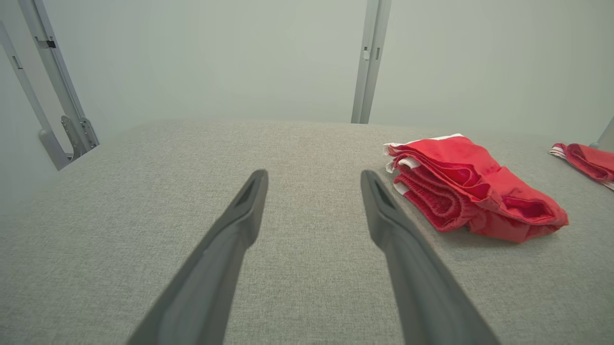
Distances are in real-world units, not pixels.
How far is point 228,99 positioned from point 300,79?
0.257m

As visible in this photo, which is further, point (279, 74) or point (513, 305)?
point (279, 74)

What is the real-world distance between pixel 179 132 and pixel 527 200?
522 millimetres

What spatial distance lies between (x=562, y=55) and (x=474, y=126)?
345 mm

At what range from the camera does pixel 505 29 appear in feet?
2.319

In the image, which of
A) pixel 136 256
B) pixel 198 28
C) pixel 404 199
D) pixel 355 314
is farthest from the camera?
pixel 198 28

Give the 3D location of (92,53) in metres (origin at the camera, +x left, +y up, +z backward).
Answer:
(0.696, 0.357, -0.722)

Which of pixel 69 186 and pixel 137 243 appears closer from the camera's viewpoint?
pixel 137 243

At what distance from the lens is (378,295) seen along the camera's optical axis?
202mm

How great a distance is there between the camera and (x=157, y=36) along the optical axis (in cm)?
70.3

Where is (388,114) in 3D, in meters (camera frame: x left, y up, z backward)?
(-0.292, 0.182, -0.852)

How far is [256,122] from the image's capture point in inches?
19.80

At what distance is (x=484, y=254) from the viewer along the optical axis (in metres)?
0.236

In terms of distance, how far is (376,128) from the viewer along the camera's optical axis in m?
0.503

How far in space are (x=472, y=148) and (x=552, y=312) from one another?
0.609 ft

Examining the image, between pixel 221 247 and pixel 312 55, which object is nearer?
pixel 221 247

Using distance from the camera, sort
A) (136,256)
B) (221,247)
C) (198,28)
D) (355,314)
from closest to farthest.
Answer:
(221,247) < (355,314) < (136,256) < (198,28)

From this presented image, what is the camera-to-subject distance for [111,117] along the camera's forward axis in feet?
2.742

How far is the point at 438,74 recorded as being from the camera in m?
0.780

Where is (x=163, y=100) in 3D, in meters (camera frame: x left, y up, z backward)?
(0.503, 0.223, -0.806)

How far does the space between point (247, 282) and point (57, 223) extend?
0.232 meters

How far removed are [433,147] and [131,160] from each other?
432mm

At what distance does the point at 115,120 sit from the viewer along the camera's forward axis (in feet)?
2.762
